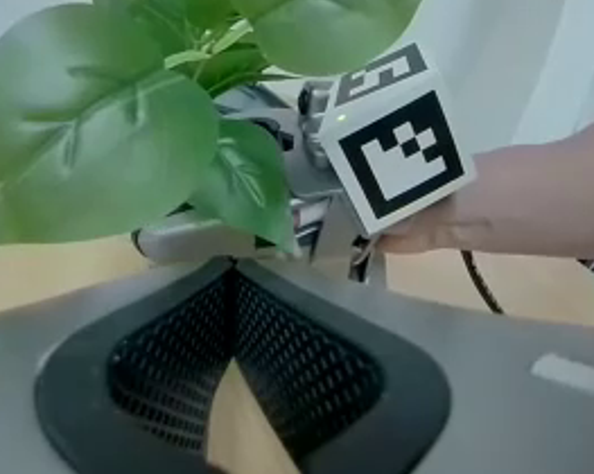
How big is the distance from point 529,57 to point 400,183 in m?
1.188

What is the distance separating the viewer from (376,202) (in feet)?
0.620

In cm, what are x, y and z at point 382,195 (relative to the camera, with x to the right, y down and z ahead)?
(4.6, -2.1, 18.6)

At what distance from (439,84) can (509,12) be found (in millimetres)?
1275

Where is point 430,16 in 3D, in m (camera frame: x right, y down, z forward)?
(0.442, -0.629, 0.886)

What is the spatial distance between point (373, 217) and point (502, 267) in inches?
14.41

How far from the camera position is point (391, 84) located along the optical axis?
0.518 feet

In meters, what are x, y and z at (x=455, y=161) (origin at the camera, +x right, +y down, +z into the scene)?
(0.084, -0.035, 0.176)

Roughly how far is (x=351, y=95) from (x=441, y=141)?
0.052 m

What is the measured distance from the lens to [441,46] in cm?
97.5

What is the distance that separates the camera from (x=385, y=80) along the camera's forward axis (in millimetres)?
164

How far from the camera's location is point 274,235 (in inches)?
6.40

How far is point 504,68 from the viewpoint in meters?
1.029

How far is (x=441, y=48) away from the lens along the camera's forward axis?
98.1cm

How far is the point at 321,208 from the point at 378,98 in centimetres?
7.1

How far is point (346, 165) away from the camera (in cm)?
17.4

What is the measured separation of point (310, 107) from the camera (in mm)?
209

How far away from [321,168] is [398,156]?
0.046m
